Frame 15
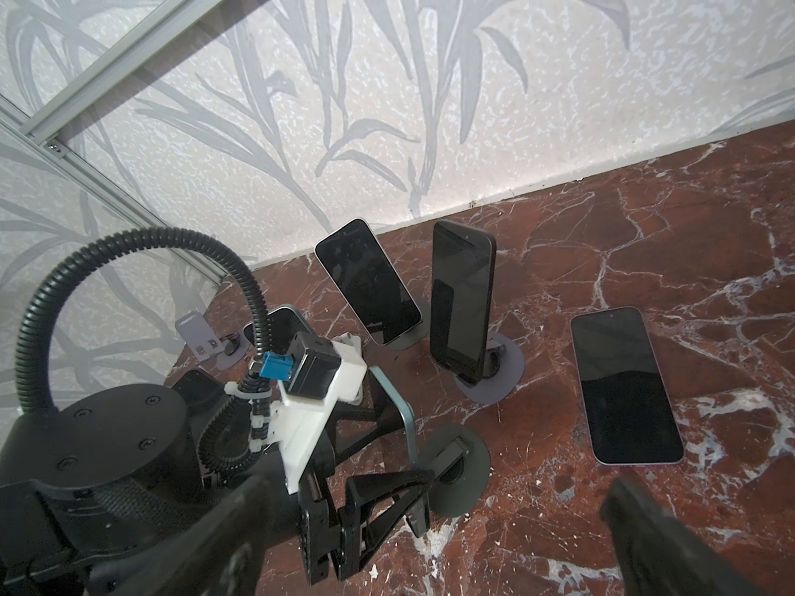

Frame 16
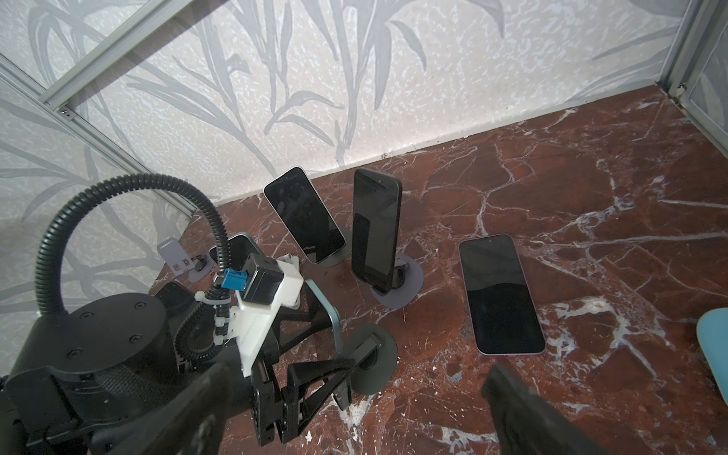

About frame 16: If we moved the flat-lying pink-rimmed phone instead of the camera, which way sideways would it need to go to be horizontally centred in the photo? left
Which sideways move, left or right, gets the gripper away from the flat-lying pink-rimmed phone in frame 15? left
